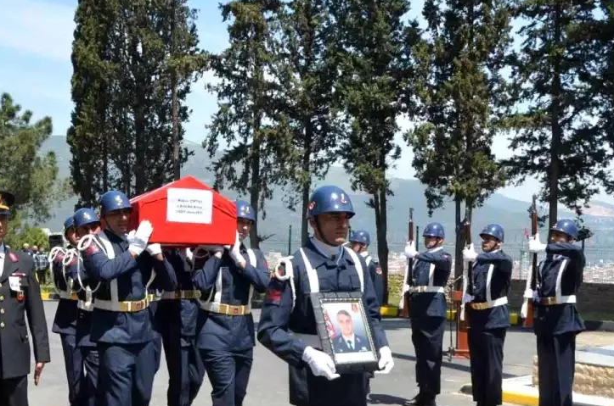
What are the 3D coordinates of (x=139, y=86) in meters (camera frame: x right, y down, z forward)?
(-6.60, -4.61, 34.04)

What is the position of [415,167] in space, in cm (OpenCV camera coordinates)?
(337, -110, 2670)

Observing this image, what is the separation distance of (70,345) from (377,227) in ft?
66.0

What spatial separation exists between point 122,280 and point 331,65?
22.7m

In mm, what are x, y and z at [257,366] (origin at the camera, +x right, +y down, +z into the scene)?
(-780, 2595, 13425)

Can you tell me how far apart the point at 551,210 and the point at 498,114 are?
133 inches

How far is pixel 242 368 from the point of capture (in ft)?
23.0

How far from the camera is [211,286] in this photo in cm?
692

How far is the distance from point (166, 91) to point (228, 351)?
27.5 meters

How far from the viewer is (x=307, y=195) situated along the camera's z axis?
29.1m

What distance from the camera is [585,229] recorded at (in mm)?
26002

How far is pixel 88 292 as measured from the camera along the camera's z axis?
6.98 metres

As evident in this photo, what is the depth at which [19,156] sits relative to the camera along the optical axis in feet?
150

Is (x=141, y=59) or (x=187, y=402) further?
(x=141, y=59)

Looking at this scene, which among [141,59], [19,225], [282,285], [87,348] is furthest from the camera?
[19,225]

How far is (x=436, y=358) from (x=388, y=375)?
297 cm

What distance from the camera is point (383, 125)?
90.7 feet

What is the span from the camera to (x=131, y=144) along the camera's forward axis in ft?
113

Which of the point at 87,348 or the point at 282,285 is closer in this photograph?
the point at 282,285

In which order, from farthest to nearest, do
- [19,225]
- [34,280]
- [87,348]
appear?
[19,225]
[87,348]
[34,280]

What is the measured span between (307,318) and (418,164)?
2201 cm

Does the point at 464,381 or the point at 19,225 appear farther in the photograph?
the point at 19,225

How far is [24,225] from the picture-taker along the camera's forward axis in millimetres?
49077
